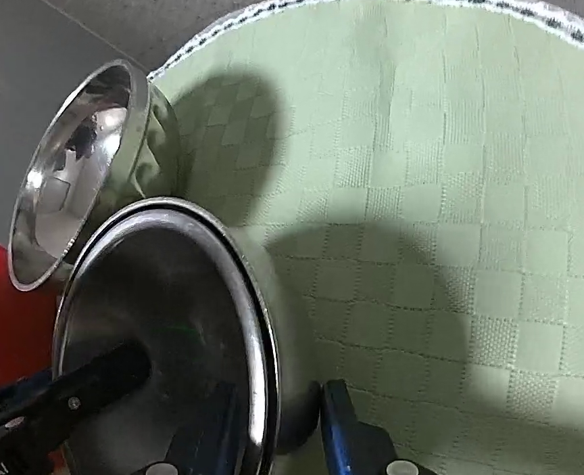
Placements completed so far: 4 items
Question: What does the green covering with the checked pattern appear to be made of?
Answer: It appears to be made of woven fabric.

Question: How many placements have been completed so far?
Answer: 4 items.

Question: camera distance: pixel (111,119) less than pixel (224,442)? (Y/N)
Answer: N

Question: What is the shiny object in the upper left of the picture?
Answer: A metal bowl or cup.

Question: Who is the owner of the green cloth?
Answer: The photo cannot tell.

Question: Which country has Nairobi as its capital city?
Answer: Kenya.

